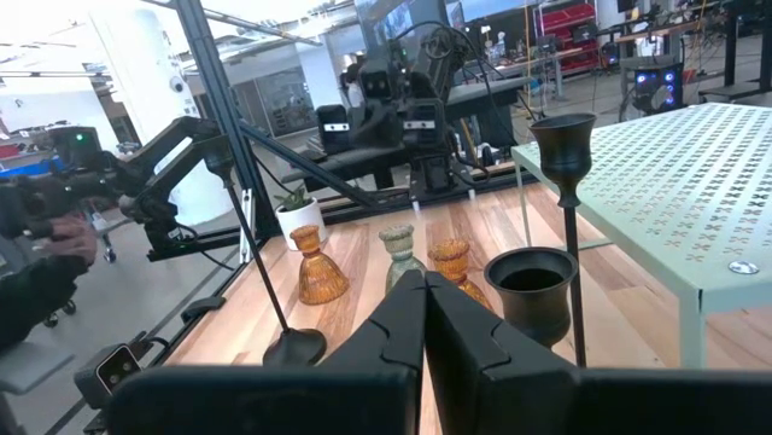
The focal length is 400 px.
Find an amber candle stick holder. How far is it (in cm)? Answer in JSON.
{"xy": [322, 282], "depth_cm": 49.7}
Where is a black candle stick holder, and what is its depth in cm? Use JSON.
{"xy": [561, 132], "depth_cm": 17.9}
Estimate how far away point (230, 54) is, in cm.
368.7
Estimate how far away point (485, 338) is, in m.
0.067
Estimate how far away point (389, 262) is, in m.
0.555
